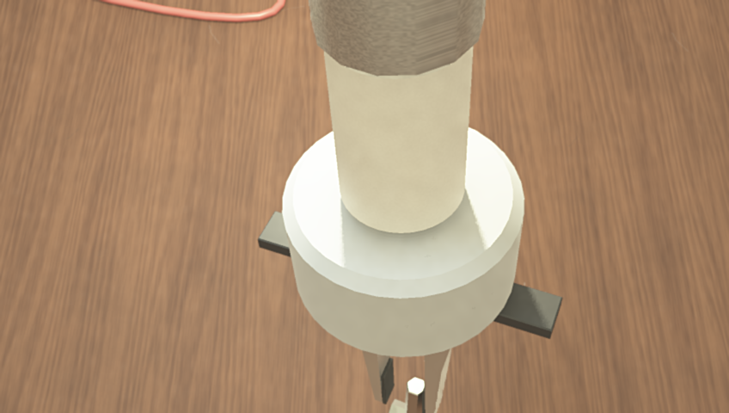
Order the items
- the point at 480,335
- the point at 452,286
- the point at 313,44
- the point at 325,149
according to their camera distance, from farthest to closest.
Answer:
the point at 313,44 → the point at 480,335 → the point at 325,149 → the point at 452,286

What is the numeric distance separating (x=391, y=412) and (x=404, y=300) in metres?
0.16

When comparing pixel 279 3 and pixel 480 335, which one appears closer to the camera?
pixel 480 335

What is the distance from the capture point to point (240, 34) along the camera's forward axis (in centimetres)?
69.1

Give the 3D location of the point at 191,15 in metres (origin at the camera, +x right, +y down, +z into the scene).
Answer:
(-0.141, -0.155, 0.693)

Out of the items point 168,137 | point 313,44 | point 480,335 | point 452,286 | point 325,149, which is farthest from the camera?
point 313,44

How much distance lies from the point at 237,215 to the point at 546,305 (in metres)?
0.35

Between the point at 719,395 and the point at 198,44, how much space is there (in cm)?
46.3

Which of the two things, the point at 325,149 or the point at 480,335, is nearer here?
the point at 325,149

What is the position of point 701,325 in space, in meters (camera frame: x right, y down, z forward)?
(0.229, 0.081, 0.581)

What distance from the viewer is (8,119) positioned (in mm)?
649

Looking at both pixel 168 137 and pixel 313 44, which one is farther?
pixel 313 44

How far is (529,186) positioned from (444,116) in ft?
1.35

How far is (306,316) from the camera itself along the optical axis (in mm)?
579

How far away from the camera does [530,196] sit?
0.63 metres

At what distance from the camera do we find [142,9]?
0.70 m

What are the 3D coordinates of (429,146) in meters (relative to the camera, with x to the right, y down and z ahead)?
(0.018, -0.017, 0.236)

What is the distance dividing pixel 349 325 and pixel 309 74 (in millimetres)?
424

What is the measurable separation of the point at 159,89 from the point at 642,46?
388 mm

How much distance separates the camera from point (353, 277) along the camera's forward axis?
25.8 cm

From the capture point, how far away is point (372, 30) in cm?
20.1

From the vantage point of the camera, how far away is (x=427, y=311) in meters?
0.26

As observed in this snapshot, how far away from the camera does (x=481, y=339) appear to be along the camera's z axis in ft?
1.88
